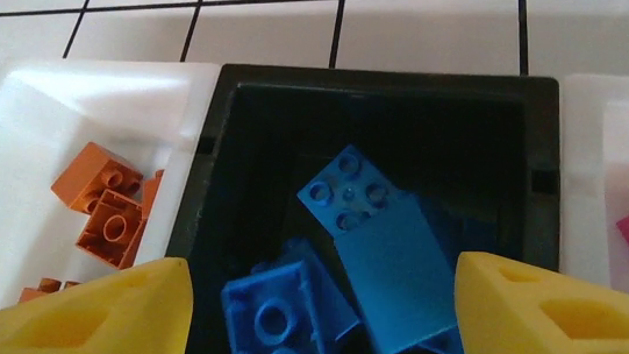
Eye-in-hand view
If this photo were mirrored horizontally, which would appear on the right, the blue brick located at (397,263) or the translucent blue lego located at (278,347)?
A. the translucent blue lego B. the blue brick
A
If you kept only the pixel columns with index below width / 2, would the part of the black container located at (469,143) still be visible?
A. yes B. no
B
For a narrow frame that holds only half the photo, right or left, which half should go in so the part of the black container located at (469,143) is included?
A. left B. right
B
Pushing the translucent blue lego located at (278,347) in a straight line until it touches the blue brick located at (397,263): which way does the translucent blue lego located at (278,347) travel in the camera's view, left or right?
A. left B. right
B
